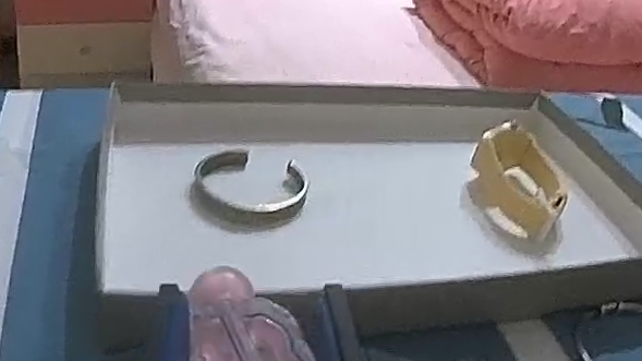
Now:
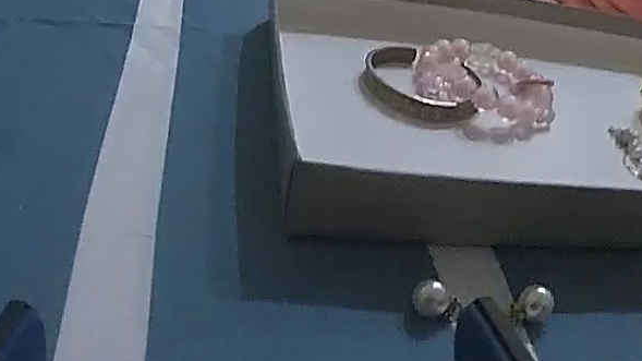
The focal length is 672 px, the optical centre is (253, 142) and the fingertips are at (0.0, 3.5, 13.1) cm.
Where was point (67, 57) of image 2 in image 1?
out of view
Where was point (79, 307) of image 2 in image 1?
out of view
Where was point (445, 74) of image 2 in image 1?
[273, 174]
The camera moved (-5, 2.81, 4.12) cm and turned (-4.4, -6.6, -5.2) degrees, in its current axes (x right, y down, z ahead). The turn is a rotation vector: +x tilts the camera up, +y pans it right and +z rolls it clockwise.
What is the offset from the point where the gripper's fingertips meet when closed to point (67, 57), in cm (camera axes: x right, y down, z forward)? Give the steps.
Match in image 1: out of view, so can't triangulate
Depth ≈ 34.9 cm
Right of the camera ≈ -10.0 cm
Down from the camera ≈ -4.6 cm
From the fingertips = (right, down, depth) - fingertips = (-10.0, -4.6, 34.9) - (0.0, 3.5, 13.1) = (-10.0, -8.1, 21.8) cm
Between the fingers? no
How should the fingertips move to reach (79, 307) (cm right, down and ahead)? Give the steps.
Match in image 1: out of view, so can't triangulate
Depth ≈ 21.0 cm
Right of the camera ≈ -5.7 cm
Down from the camera ≈ 5.4 cm
From the fingertips = (right, down, depth) - fingertips = (-5.7, 5.4, 21.0) - (0.0, 3.5, 13.1) = (-5.7, 1.9, 7.9) cm
Between the fingers? no
